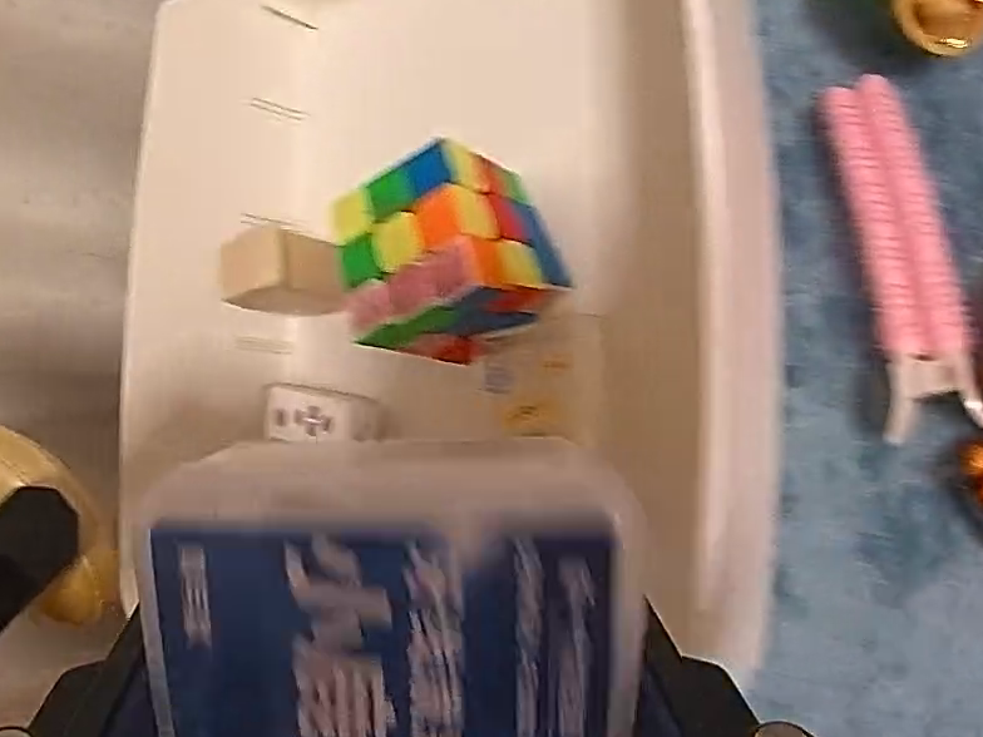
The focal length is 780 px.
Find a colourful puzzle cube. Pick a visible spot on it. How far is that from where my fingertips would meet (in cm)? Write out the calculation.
Where the fingertips would meet: pixel (398, 605), depth ~ 12.9 cm
Colourful puzzle cube: pixel (446, 256), depth ~ 23.8 cm
Forward = object depth - fingertip depth = 23.8 - 12.9 = 10.9 cm
Right of the fingertips ~ 1.6 cm
Down from the fingertips ~ -7.8 cm
Straight-line distance = sqrt(forward**2 + right**2 + down**2) = sqrt(10.9**2 + 1.6**2 + (-7.8)**2) = 13.5 cm
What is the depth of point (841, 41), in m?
0.201
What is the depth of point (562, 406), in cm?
26.6
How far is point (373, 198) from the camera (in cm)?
26.0
